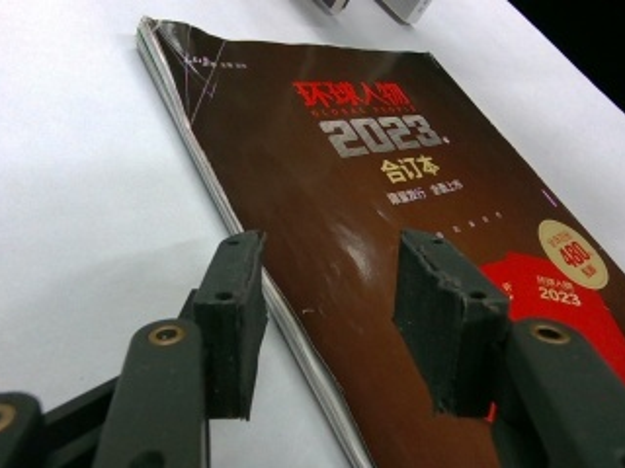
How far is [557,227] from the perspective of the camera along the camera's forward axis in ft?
0.813

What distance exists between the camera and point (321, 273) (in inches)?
6.04

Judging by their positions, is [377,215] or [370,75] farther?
[370,75]

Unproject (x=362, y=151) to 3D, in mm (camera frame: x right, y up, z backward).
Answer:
(24, 41, -208)

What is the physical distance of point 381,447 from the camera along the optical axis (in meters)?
0.125

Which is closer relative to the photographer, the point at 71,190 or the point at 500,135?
the point at 71,190

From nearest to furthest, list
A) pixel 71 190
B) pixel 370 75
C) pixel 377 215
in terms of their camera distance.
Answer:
pixel 71 190 → pixel 377 215 → pixel 370 75

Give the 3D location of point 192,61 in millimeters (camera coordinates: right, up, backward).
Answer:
(-53, 77, -185)

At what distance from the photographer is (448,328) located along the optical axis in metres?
0.077

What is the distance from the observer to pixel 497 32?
0.434 meters

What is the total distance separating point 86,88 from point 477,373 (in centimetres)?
16.7

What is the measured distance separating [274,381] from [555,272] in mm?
165

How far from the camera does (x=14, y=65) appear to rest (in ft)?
0.501

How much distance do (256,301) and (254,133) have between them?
0.110 meters

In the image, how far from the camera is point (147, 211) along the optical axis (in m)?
0.142

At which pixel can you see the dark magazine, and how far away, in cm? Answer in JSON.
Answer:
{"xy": [428, 213], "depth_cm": 20.3}

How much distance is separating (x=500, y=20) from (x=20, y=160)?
19.46 inches

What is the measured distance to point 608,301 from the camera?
0.224 metres
